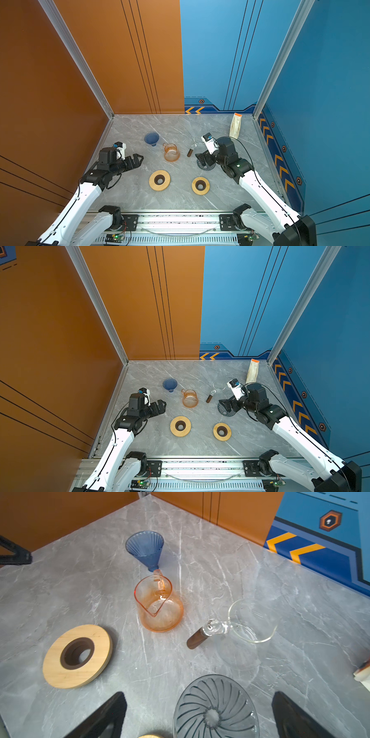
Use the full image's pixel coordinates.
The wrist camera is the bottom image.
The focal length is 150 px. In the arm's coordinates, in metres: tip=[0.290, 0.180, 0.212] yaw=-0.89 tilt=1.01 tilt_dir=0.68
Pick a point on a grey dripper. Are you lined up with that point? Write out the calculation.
Grey dripper: pixel (215, 714)
Spot straight below the gripper: (199, 705)
Gap right in the image ≈ 0.029 m
Gap up in the image ≈ -0.012 m
Image right, in the arm's axes = (cos(yaw), sin(yaw)) = (cos(-0.89), sin(-0.89)) = (0.629, -0.777)
Image up, in the arm's axes = (-sin(yaw), cos(yaw)) = (0.777, 0.629)
Move = gap right · image right + gap up · image up = 0.029 · (0.629, -0.777) + (-0.012) · (0.777, 0.629) = (0.009, -0.030) m
Target = tip + move = (0.290, 0.180) + (0.009, -0.030) = (0.299, 0.150) m
Length of the move = √(0.009² + (-0.030)²) = 0.031 m
Lined up (within 0.02 m)? 0.031 ≥ 0.02, so no
